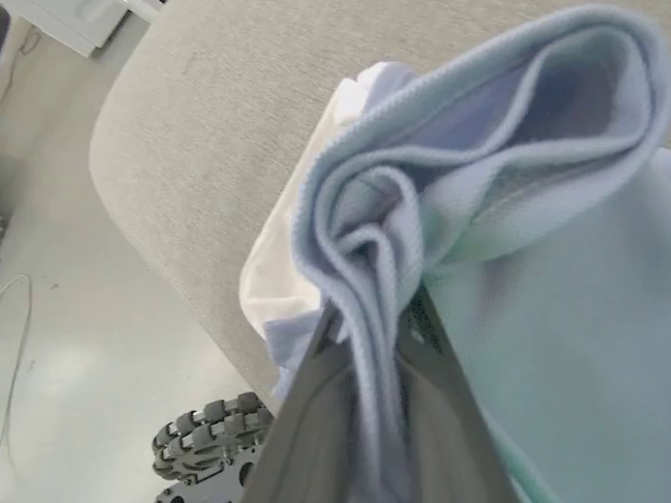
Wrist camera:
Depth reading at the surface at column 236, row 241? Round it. 11 inches
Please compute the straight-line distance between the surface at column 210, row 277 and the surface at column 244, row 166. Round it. 3 inches
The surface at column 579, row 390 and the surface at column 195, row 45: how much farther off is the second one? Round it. 9 inches
